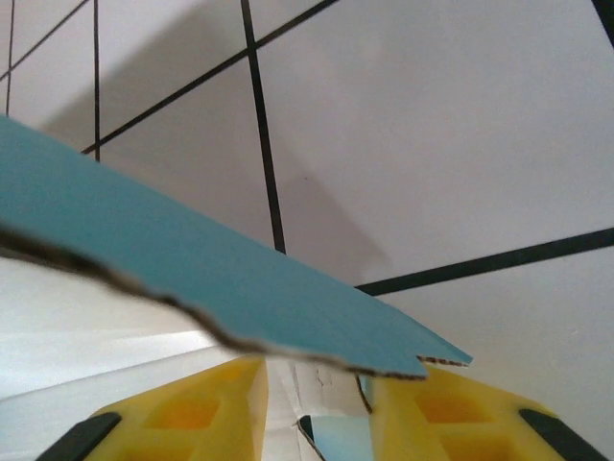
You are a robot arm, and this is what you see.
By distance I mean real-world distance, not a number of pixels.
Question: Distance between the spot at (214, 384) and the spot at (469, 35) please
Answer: Estimated: 11.0 cm.

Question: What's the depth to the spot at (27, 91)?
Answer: 24.3 cm or so.

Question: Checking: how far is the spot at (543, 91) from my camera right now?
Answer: The depth is 9.3 cm.

